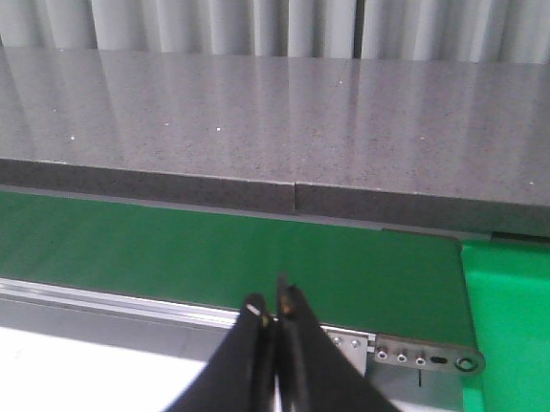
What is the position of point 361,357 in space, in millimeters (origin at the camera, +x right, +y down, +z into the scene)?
(70, 124, 392)

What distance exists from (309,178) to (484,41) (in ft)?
2.208

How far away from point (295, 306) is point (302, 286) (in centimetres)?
33.4

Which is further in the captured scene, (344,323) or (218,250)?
(218,250)

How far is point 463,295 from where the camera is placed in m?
0.420

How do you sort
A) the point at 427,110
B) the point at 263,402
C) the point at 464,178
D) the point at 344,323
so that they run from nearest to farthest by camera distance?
1. the point at 263,402
2. the point at 344,323
3. the point at 464,178
4. the point at 427,110

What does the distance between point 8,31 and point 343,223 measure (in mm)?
1164

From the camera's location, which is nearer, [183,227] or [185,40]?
[183,227]

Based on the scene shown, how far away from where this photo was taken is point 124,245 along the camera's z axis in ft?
1.610

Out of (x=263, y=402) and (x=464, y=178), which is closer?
(x=263, y=402)

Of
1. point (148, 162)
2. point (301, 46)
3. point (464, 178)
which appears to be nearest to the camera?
point (464, 178)

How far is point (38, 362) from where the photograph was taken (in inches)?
17.62

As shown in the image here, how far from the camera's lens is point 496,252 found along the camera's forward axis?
539mm

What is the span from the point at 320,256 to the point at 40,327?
0.298m

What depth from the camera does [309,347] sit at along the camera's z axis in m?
0.086

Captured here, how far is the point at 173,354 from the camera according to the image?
0.456 metres

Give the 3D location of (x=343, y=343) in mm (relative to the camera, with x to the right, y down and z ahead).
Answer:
(56, 113, 390)

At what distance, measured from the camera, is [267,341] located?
9.1 cm

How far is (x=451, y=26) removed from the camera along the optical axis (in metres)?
1.034

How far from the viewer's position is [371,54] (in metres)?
1.086

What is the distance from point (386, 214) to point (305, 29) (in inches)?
27.17

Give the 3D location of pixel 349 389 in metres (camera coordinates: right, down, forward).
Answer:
(0.011, 0.028, 0.073)

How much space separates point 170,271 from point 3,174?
1.130 ft
